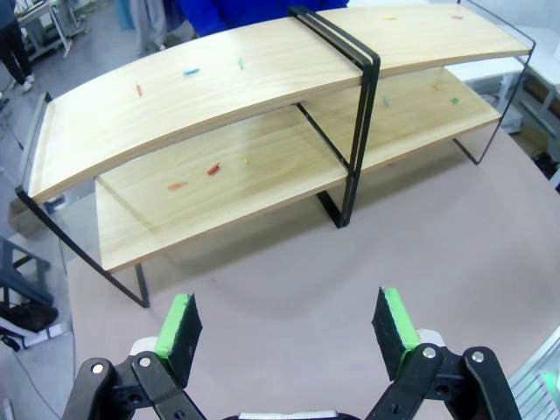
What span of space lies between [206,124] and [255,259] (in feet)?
1.096

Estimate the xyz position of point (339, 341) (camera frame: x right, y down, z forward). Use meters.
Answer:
(0.100, 0.215, 0.502)

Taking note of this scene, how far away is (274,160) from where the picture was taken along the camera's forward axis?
0.507 meters

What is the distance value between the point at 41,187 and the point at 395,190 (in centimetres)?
63.4

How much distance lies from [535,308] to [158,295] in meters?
0.764

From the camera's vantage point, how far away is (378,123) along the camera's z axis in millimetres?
540

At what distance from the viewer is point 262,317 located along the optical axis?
1.744ft

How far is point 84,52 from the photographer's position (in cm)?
286.2

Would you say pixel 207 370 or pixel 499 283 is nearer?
pixel 207 370

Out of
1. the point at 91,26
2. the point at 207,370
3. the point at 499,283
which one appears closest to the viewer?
the point at 207,370

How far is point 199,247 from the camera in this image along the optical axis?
1.993 feet

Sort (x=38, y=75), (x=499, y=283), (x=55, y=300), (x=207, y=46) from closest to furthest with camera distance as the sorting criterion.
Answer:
(x=207, y=46), (x=499, y=283), (x=55, y=300), (x=38, y=75)

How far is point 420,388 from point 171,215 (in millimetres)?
439

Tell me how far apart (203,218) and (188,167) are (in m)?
0.109

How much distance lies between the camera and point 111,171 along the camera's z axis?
0.522 m

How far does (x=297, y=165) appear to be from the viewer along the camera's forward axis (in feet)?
1.632

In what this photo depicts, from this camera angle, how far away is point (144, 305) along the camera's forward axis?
0.537 metres

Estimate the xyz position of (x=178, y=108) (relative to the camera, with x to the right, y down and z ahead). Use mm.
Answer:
(-109, -113, 315)

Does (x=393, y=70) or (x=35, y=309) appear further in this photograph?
(x=35, y=309)

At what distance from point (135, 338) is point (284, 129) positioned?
470 mm

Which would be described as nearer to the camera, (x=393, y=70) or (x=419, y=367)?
(x=419, y=367)

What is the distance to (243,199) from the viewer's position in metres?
0.467

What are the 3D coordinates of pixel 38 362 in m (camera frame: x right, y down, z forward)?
(-1.276, 0.783, 1.197)
